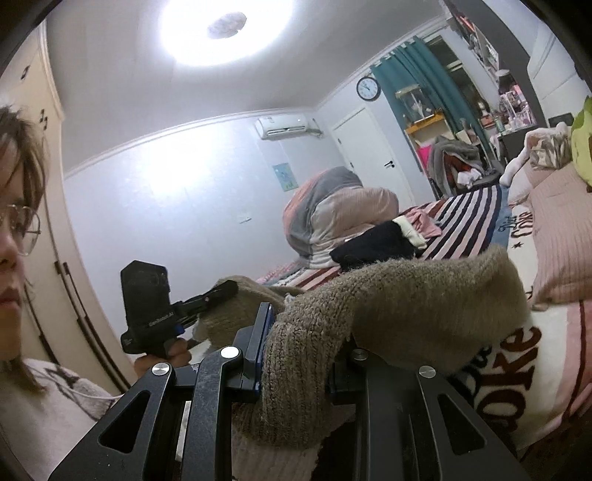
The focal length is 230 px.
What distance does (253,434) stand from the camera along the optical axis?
65mm

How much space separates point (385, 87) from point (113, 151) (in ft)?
12.113

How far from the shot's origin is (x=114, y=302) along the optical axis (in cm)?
180.9

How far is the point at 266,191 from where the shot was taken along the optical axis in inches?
114.19

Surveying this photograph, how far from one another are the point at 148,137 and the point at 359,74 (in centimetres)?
317.8

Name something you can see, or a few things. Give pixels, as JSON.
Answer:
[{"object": "person", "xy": [14, 236]}]

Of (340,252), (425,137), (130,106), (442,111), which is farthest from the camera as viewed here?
(425,137)

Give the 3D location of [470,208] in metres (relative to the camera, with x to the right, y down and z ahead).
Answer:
(0.899, -0.219, 0.859)

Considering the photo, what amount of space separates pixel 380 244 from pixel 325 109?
12.158ft

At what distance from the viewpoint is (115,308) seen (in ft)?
5.906

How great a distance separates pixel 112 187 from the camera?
6.252 feet

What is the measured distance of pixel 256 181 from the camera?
284.5 centimetres

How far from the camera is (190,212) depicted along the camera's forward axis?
237.2cm

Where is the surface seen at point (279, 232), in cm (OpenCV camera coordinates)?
(-13.4, -26.0, 291.3)

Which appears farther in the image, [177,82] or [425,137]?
[425,137]

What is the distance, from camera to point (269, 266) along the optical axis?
2.776 meters

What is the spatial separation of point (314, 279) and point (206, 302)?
2.520 ft

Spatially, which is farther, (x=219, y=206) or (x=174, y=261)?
(x=219, y=206)
